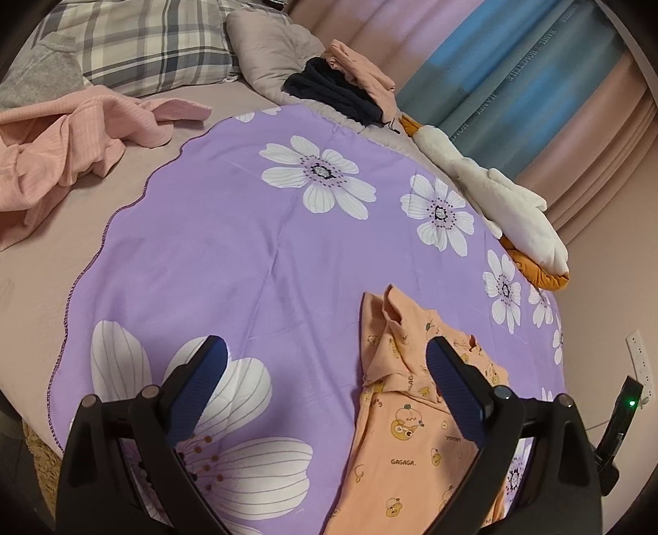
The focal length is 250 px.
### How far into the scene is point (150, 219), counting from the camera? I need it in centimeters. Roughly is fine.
22

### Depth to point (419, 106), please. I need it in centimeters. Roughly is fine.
108

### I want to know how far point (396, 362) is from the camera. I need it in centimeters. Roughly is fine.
24

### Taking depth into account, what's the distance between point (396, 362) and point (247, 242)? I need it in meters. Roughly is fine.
0.21

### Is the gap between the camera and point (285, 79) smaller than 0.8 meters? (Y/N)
Y

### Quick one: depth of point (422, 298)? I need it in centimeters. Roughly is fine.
40

